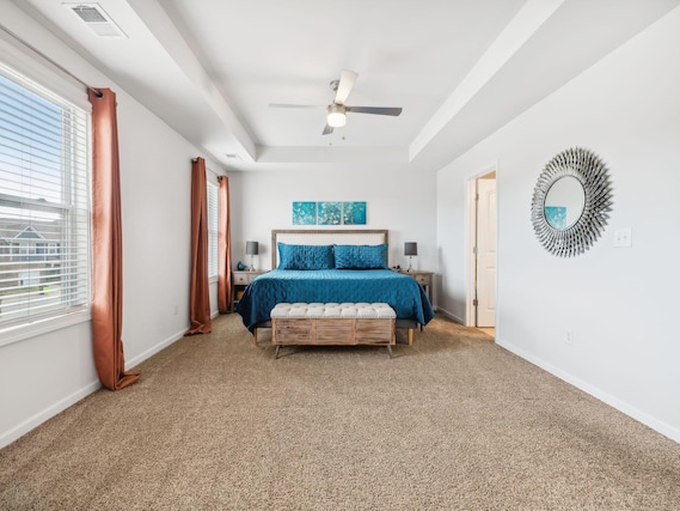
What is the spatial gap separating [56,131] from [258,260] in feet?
11.7

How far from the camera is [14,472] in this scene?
135cm

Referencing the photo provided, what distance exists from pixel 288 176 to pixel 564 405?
4.64 m

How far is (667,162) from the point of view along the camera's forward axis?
1863mm

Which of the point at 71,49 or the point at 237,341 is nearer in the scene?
the point at 71,49

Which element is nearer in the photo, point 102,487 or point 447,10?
point 102,487

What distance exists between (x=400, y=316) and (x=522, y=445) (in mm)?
1724

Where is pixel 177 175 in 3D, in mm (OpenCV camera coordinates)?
(-1876, -917, 3381)

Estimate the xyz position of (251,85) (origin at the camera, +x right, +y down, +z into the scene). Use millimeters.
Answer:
(-874, -1655, 2919)

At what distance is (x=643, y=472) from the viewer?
1.52 m

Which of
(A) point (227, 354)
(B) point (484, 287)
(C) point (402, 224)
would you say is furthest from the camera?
(C) point (402, 224)

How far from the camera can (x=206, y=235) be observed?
3.90 metres

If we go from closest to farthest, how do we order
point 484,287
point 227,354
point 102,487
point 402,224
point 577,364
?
point 102,487 < point 577,364 < point 227,354 < point 484,287 < point 402,224

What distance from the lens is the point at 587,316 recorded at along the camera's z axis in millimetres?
2386

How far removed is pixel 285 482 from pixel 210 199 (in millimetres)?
4120

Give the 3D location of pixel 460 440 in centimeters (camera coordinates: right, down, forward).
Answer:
(65, 102, 171)

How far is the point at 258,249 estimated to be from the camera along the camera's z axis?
16.9ft

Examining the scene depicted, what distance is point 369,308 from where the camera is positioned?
310 centimetres

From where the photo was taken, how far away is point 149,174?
9.37ft

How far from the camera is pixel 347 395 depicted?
220 cm

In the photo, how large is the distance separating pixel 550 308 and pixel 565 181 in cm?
108

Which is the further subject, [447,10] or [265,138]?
[265,138]

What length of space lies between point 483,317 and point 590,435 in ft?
8.15
